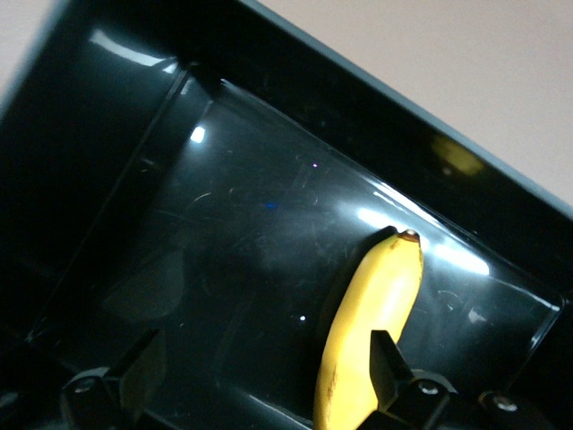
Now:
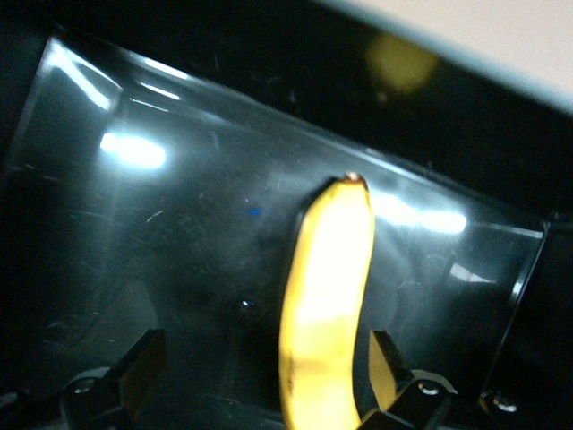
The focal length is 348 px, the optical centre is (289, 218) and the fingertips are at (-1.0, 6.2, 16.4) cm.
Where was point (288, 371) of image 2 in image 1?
[330, 381]
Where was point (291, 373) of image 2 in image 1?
[332, 383]
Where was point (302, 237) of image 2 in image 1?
[358, 273]
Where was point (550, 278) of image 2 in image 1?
[562, 349]
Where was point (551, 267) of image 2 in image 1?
[564, 339]
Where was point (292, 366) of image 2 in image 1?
[334, 378]
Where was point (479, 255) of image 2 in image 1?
[500, 312]
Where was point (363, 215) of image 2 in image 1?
[416, 269]
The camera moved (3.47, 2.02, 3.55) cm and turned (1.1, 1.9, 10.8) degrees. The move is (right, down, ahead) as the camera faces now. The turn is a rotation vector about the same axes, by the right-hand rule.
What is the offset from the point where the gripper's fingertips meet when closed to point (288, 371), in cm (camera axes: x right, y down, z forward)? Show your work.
Same point in image 1: (330, 381)
Lens distortion: small
With the camera's turn undone = (330, 381) rotated by (-1.1, -1.9, -10.8) degrees = (349, 379)
Shift in x = 349 - 288 = 61 px
Pixels from centre = 349 - 289 = 60 px
Depth = (focal length * move right - pixels from centre * move ahead) / shift = (348 * 3.47 - 60 * 3.55) / 61 = (1207.56 - 213) / 61 = 994.56 / 61 = 16.3 cm
Right of the camera = (x - centre x) * depth / focal length = (288 - 289) * 16.3 / 348 = 0.0 cm
Down from the camera = (y - centre y) * depth / focal length = (371 - 218) * 16.3 / 348 = 7.2 cm
Offset = (right, down, depth) - fingertips = (0.0, 7.2, 16.3) - (-1.0, 6.2, 16.4) = (1.0, 1.0, -0.1) cm
Between the fingers? yes
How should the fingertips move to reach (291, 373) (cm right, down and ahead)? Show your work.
Same point in image 1: (332, 383)
Lens distortion: small
With the camera's turn undone = (332, 383) rotated by (-1.1, -1.9, -10.8) degrees = (352, 380)
Shift in x = 352 - 291 = 61 px
Pixels from centre = 352 - 289 = 63 px
Depth = (focal length * move right - pixels from centre * move ahead) / shift = (348 * 3.47 - 63 * 3.55) / 61 = (1207.56 - 223.65) / 61 = 983.91 / 61 = 16.1 cm
Right of the camera = (x - centre x) * depth / focal length = (291 - 289) * 16.1 / 348 = 0.1 cm
Down from the camera = (y - centre y) * depth / focal length = (373 - 218) * 16.1 / 348 = 7.2 cm
Offset = (right, down, depth) - fingertips = (0.1, 7.2, 16.1) - (-1.0, 6.2, 16.4) = (1.1, 1.0, -0.3) cm
Between the fingers? yes
